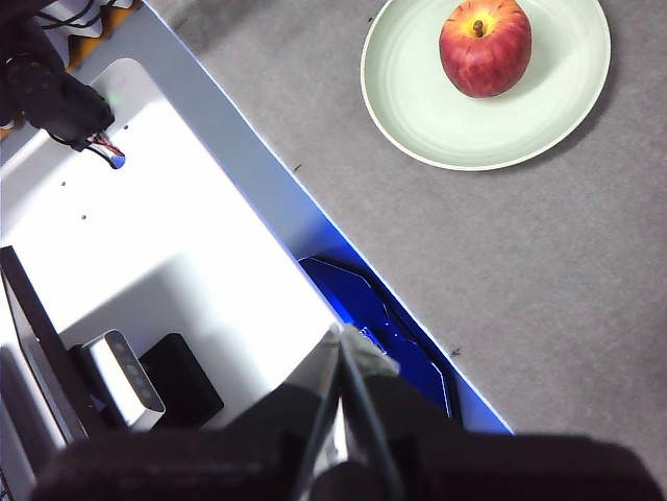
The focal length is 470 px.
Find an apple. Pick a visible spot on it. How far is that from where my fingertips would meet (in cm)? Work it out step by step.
Where the fingertips would meet: at (341, 339), depth ~ 13.4 cm
Apple: at (485, 47), depth ~ 34.7 cm
Forward = object depth - fingertip depth = 34.7 - 13.4 = 21.3 cm
Right of the fingertips ~ 10.5 cm
Down from the fingertips ~ -17.4 cm
Total distance = sqrt(forward**2 + right**2 + down**2) = sqrt(21.3**2 + 10.5**2 + (-17.4)**2) = 29.4 cm
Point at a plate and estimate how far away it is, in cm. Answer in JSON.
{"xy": [417, 104], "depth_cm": 42.6}
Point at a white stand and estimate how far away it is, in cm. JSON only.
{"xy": [157, 271], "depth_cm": 46.1}
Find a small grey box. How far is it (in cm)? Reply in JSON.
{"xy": [123, 379], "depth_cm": 32.2}
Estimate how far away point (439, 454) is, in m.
0.055
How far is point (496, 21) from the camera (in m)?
0.344
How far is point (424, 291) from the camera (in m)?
0.396
